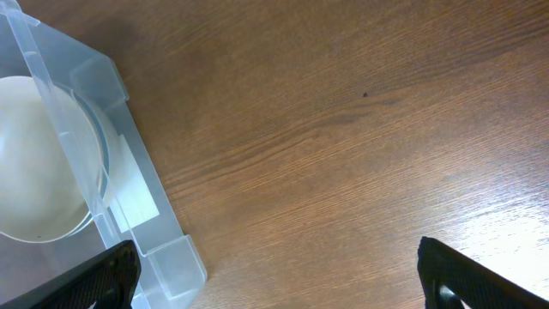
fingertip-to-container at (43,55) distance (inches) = 12.2
